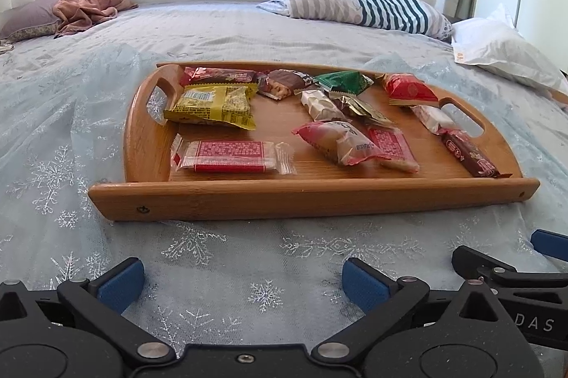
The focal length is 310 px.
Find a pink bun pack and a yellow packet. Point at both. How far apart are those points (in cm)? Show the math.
Pink bun pack: pixel (338, 140), depth ≈ 21.3 cm
Yellow packet: pixel (212, 105), depth ≈ 25.5 cm
Difference in the image plane ≈ 10.1 cm
Depth difference = 25.5 - 21.3 = 4.2 cm
Total distance = √(difference in the image plane² + depth difference²) = √(10.1² + 4.2²) = 10.9 cm
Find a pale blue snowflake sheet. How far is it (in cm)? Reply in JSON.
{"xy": [21, 158], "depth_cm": 21.2}
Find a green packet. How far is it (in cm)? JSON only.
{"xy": [344, 81], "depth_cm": 32.6}
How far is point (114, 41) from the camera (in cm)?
61.6
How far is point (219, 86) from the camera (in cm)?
29.3
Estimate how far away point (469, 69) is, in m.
0.727
